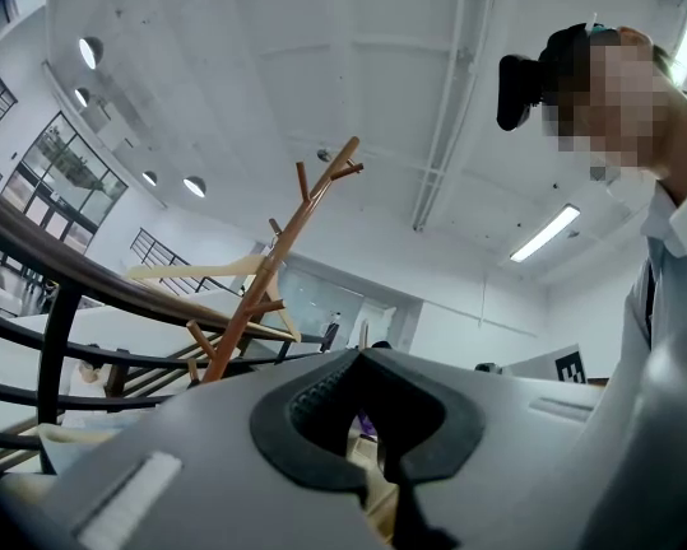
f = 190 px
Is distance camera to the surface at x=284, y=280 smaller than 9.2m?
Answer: Yes.
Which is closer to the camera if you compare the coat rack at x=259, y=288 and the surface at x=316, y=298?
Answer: The coat rack at x=259, y=288.
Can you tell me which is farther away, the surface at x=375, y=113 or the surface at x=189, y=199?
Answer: The surface at x=189, y=199.
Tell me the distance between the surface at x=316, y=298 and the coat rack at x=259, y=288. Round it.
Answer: 4.0m.
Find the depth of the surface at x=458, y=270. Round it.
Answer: 3.0m.
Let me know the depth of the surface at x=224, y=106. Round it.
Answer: 2.4m.
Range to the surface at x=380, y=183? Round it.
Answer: 3.0m.
